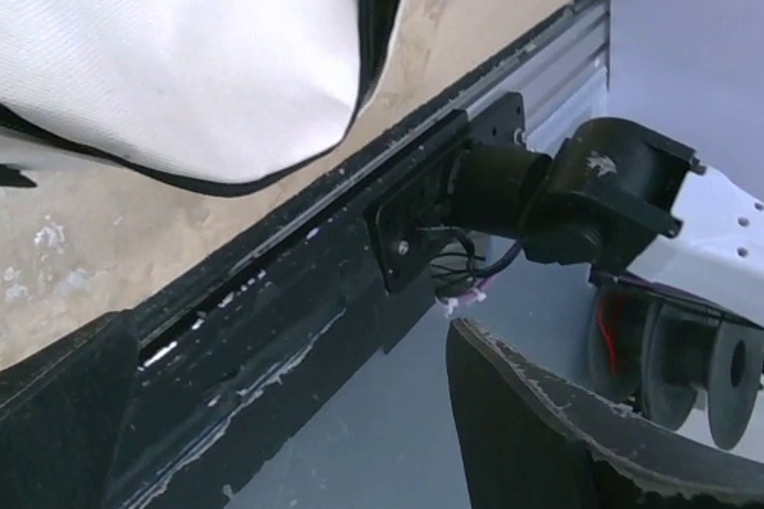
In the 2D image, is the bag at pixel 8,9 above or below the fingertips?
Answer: In the 2D image, the bag at pixel 8,9 is above the fingertips.
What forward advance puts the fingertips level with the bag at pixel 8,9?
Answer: I'd say 6.3 centimetres.
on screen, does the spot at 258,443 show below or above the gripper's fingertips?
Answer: The spot at 258,443 appears below the gripper's fingertips in the camera image.
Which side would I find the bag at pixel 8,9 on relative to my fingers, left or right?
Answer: Left.
